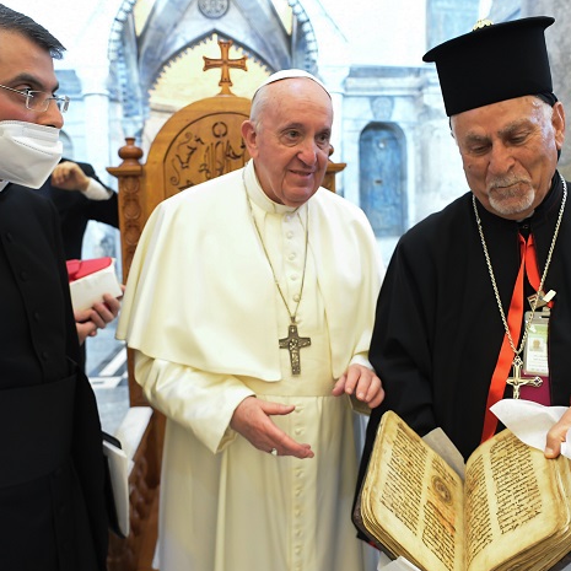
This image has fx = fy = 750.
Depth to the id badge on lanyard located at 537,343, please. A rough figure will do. 1142 millimeters
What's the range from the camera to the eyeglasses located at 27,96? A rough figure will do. 1034 millimeters
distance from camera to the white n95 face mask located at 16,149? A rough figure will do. 1023 millimeters
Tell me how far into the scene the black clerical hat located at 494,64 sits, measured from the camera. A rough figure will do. 1101 millimeters
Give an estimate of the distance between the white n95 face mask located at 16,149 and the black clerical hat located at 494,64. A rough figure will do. 693 millimeters
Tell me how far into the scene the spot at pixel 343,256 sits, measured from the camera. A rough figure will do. 1452 millimeters
